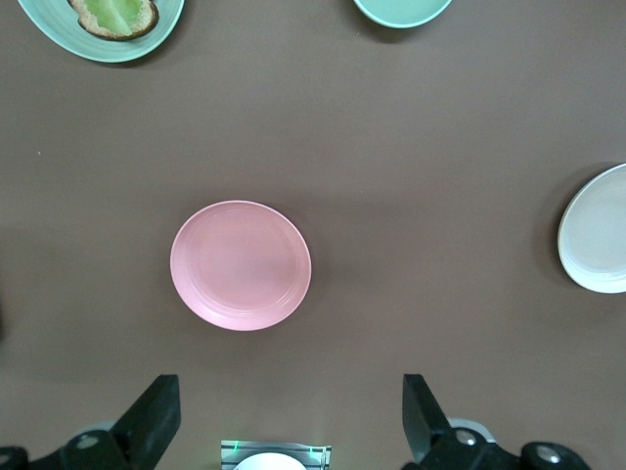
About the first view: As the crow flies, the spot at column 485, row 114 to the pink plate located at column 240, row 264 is 40.0 cm.
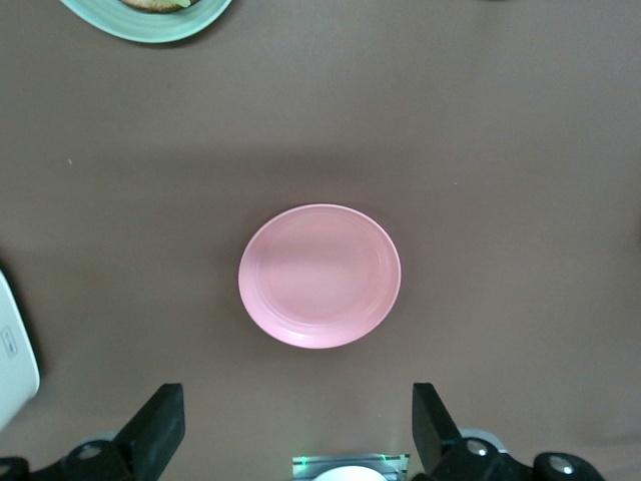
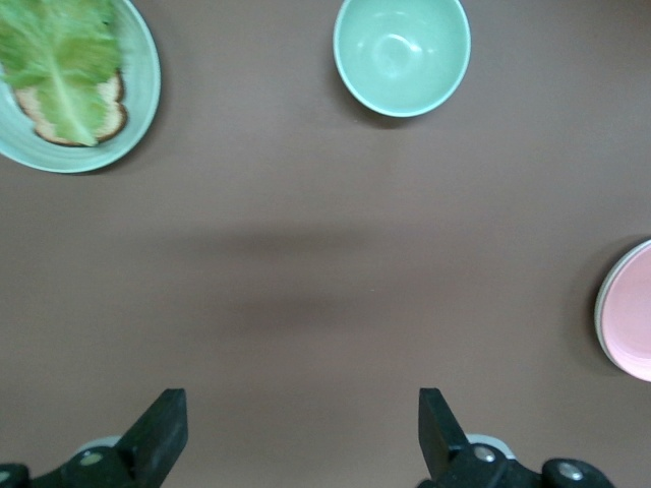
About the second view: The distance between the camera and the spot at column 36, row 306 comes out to 48.1 cm.
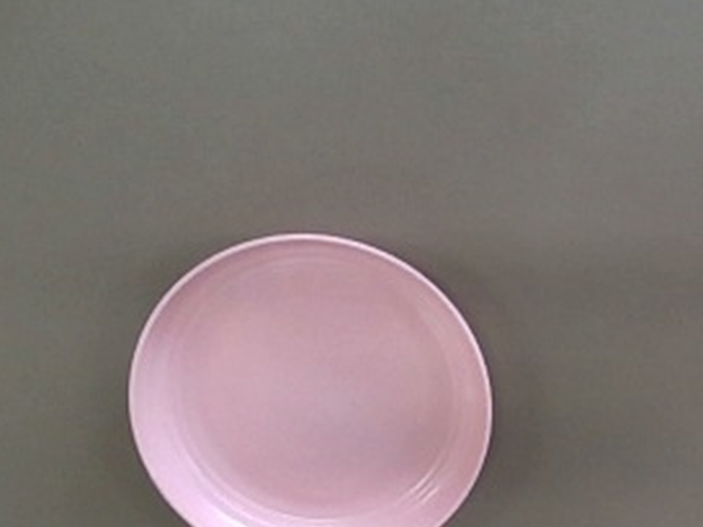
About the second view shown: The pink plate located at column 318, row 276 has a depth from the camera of 49.9 cm.
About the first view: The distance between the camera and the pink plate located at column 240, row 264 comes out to 56.0 cm.
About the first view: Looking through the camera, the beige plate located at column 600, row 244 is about 55.6 cm away.
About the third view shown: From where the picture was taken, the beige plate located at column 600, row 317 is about 49.3 cm away.
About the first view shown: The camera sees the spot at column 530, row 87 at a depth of 49.4 cm.
